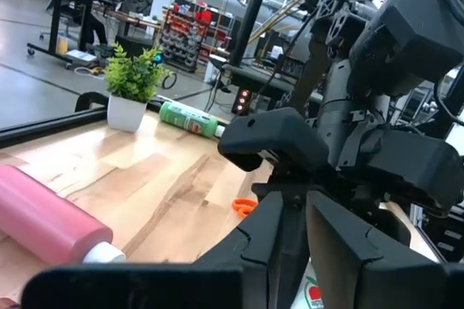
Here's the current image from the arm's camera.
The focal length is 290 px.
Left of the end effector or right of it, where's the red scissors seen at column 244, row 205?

left

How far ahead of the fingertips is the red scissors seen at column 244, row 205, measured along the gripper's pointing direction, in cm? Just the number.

32.1

